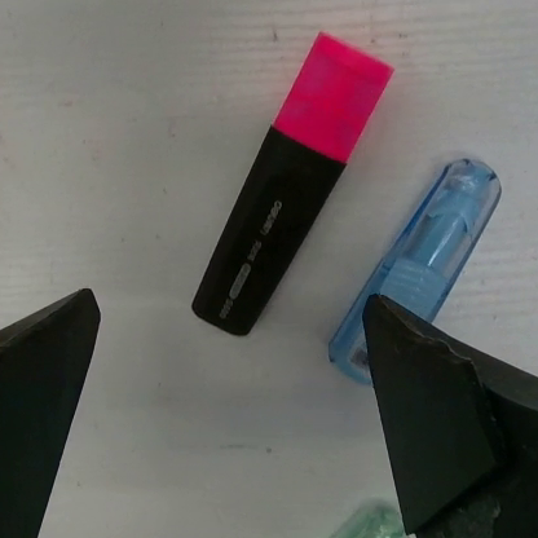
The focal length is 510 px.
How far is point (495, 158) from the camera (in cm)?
16.6
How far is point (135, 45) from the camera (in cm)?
17.3
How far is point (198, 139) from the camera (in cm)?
17.8
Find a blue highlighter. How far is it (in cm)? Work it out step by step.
Position in the image: (419, 272)
Opposite edges: (389, 252), (449, 290)
Size in pixels = √((449 - 389)² + (290 - 252)²) = 71 px
Physical size ≈ 2.3 cm
Depth = focal length × physical size / size in pixels = 510 × 2.3 / 71 = 16.5 cm
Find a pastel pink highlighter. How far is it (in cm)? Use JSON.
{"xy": [338, 87], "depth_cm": 15.3}
